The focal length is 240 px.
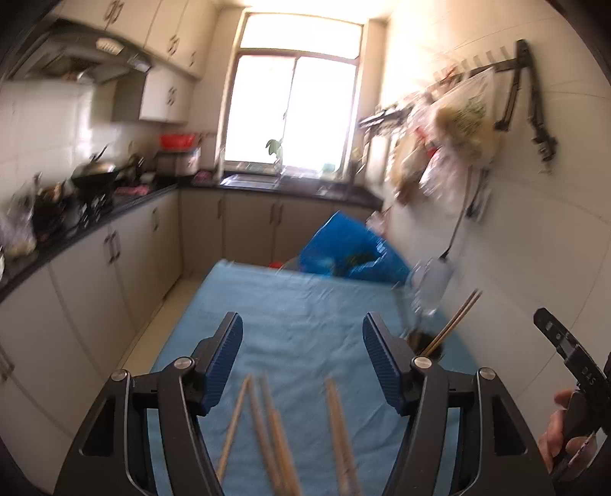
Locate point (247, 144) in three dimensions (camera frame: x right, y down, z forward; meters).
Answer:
(-0.512, -1.028, 1.950)

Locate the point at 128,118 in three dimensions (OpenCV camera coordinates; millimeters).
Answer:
(-1155, -909, 1028)

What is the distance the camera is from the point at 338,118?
183.4cm

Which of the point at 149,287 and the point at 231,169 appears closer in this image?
the point at 149,287

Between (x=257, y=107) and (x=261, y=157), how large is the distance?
481 millimetres

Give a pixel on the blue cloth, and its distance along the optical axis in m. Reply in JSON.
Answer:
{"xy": [305, 312], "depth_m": 0.548}

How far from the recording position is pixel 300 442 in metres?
0.261

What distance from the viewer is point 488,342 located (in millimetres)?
494

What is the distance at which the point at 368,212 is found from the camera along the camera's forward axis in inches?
61.79

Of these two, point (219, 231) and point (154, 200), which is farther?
point (219, 231)

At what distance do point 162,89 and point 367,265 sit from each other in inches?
69.92

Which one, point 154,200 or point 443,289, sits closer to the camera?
point 443,289

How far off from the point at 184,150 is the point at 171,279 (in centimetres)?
93.5

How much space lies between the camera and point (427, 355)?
1.160ft

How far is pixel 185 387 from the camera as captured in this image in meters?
0.065

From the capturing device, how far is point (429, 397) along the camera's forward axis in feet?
0.183

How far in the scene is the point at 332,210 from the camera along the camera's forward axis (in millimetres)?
1562

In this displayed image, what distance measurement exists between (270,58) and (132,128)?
1.362 m
